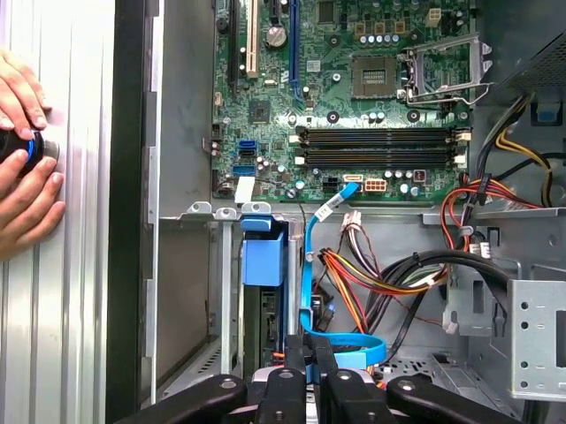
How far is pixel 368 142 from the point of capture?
32.4cm

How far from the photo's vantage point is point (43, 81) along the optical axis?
0.40 metres

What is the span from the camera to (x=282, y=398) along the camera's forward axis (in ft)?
0.31

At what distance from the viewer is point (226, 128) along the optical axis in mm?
348

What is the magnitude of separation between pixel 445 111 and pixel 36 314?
0.48m

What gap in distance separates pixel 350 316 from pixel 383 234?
8.6cm

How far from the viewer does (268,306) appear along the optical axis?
0.20 meters

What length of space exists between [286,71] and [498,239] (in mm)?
239

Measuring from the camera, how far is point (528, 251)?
222 millimetres

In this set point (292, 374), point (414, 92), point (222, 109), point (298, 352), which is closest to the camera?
point (292, 374)

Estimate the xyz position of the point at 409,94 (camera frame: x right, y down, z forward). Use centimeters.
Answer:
(11.6, -11.3, 32.1)

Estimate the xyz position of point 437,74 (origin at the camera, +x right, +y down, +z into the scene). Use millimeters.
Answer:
(143, -132, 321)

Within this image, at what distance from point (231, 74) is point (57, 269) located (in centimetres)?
29.1

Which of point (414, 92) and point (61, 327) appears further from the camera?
point (61, 327)

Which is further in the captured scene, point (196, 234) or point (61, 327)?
point (61, 327)

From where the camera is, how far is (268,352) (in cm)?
20.1

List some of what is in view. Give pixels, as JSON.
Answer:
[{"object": "cables", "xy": [371, 275]}]

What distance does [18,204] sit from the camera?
0.36 metres
